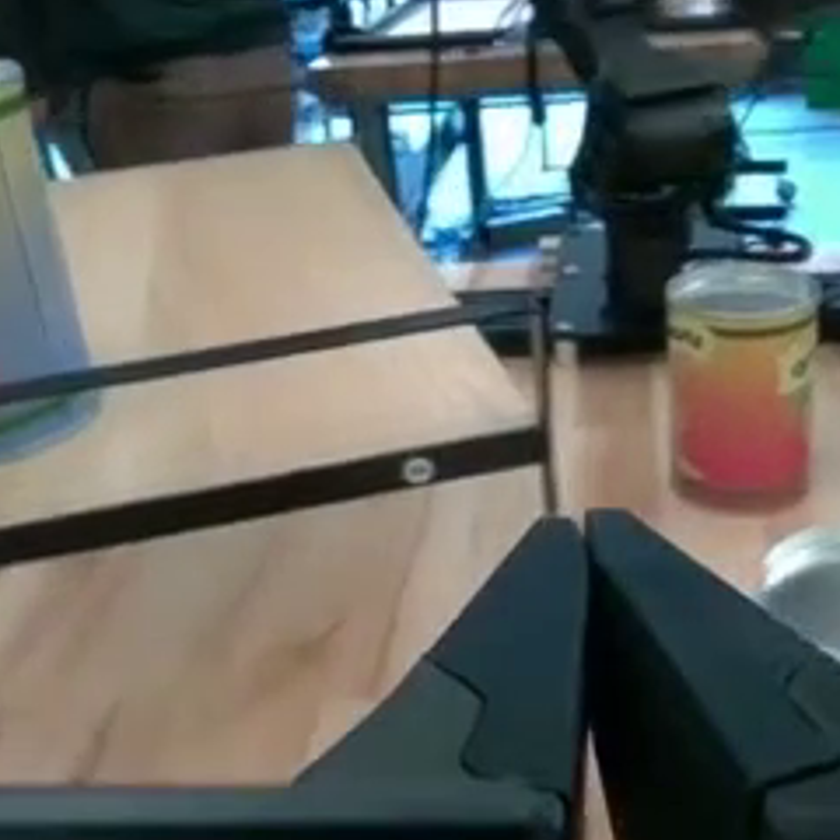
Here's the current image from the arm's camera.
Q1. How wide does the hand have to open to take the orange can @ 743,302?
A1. 61 mm.

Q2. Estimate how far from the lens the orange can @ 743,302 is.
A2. 490 mm.

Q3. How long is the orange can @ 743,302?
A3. 106 mm.

